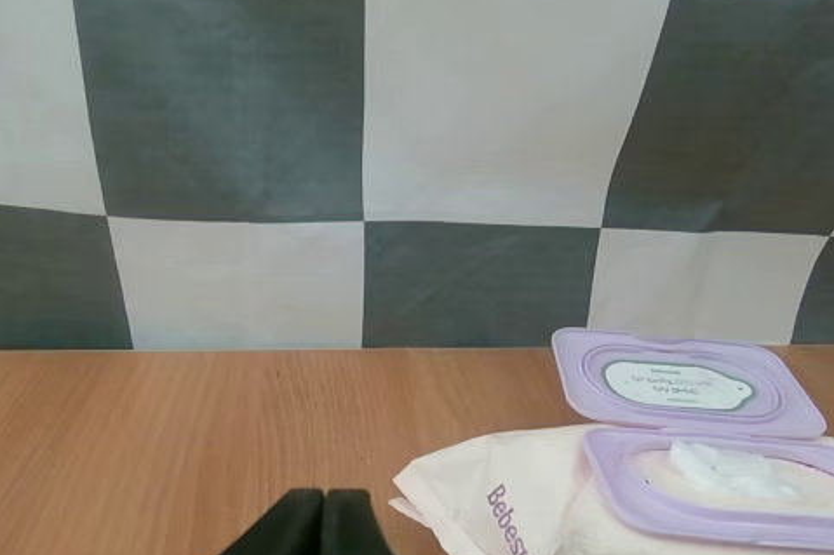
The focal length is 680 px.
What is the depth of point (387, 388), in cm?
41.2
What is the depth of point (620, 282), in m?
0.450
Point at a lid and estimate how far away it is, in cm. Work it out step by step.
Position in the image: (699, 387)
Opposite edges: (561, 373), (806, 395)
Apparent size = √((806 - 561)² + (395 - 373)²) = 246 px
Real size ≈ 10.8 cm
Distance from the camera = focal length × real size / apparent size = 680 × 10.8 / 246 = 29.9 cm
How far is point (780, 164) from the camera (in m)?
0.400
